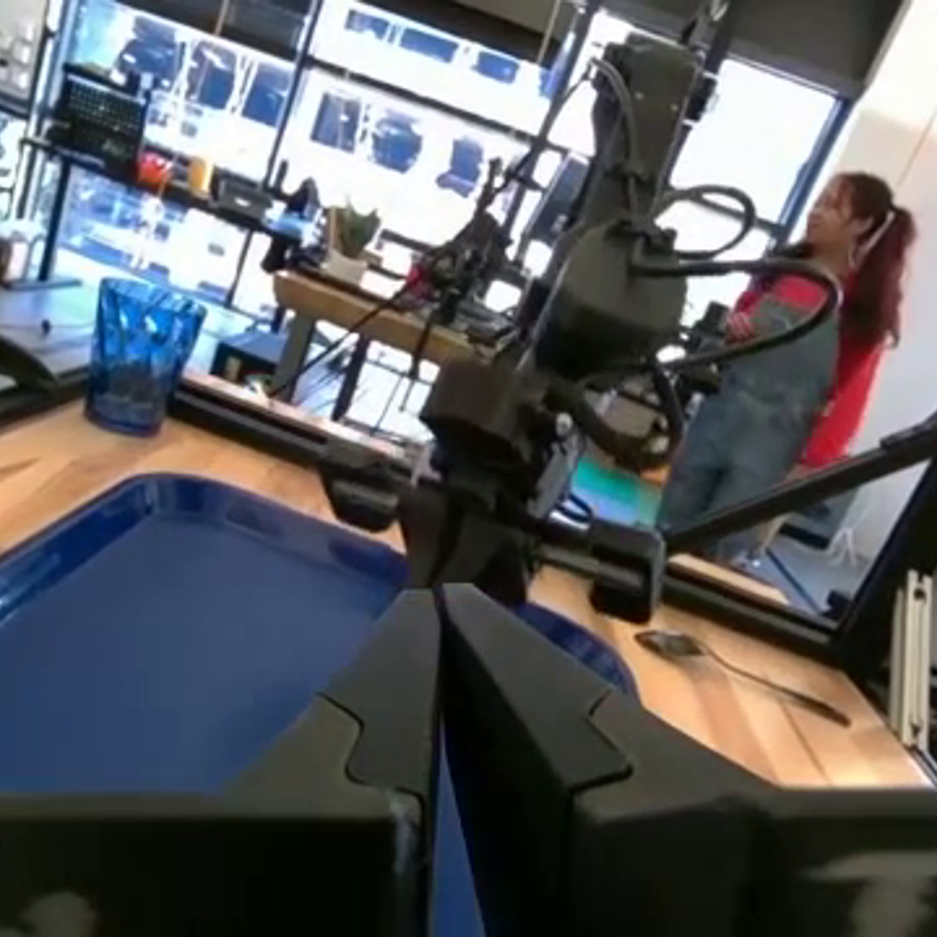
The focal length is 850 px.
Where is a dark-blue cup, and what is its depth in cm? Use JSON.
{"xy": [149, 321], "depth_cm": 68.3}
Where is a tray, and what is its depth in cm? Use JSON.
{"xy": [126, 654], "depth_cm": 42.1}
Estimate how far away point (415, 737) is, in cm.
6.7
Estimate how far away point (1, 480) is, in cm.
55.4
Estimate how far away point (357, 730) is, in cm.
6.7
